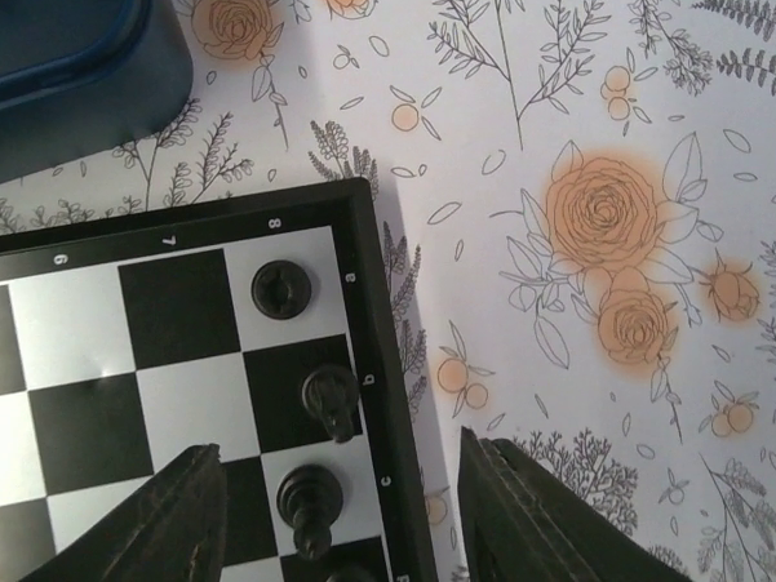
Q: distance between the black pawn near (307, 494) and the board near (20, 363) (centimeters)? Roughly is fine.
About 9 cm, straight-line.

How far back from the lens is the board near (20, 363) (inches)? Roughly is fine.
Maybe 6 in.

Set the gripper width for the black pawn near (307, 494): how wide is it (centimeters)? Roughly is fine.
I'd say 2 cm.

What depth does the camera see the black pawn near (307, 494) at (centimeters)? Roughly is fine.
The black pawn near (307, 494) sits about 16 cm away.

